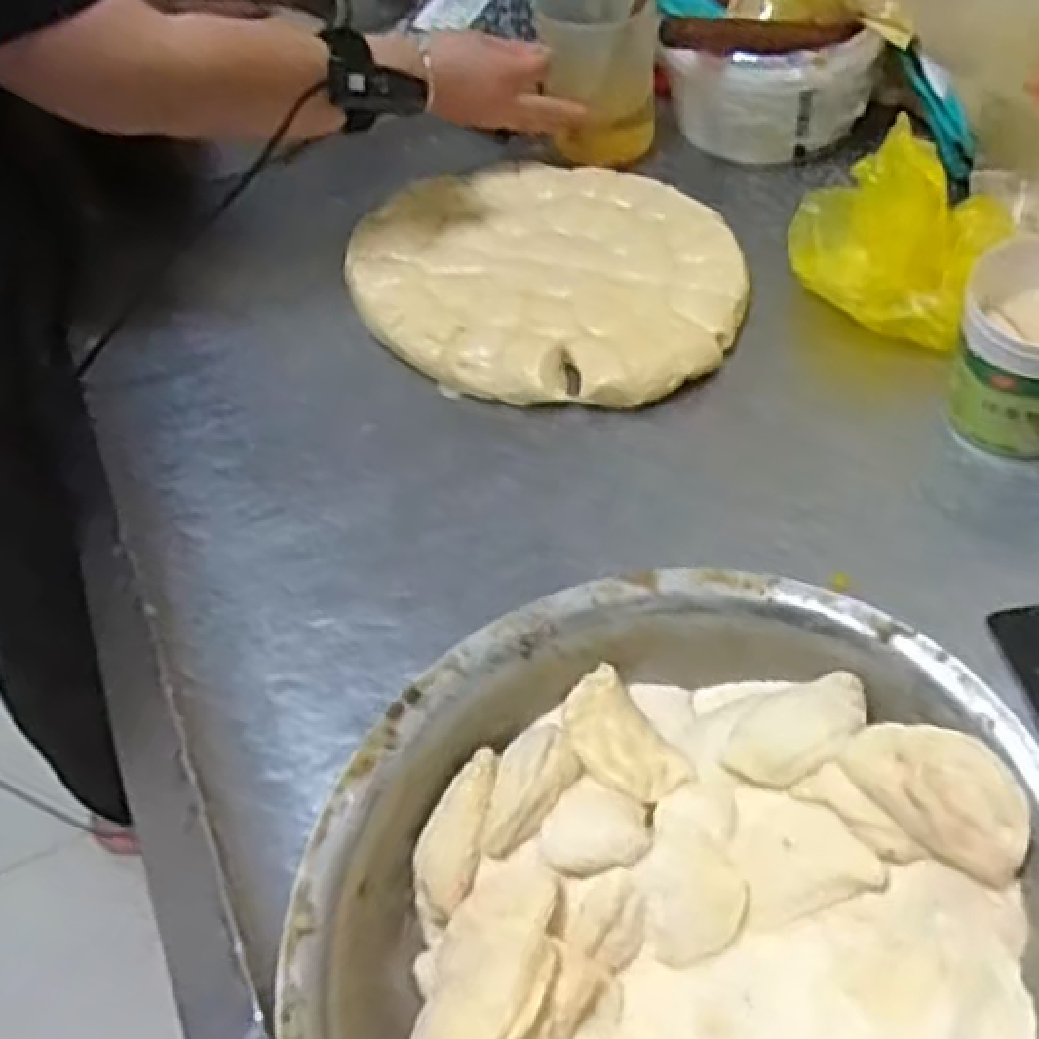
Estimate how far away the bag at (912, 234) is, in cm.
86.2
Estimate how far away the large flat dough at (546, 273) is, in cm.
92.8
